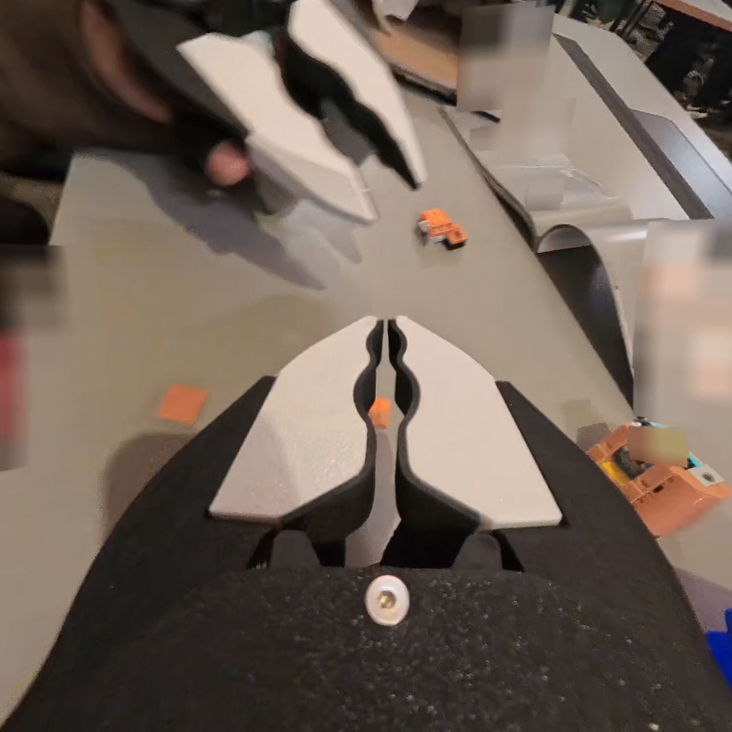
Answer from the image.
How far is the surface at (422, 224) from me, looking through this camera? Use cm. 25.7
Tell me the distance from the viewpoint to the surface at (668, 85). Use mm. 3000
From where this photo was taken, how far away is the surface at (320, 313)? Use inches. 8.6
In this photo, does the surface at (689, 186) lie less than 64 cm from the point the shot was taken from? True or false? true
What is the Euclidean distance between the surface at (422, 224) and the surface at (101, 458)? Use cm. 22.8
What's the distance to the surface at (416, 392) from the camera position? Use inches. 3.6
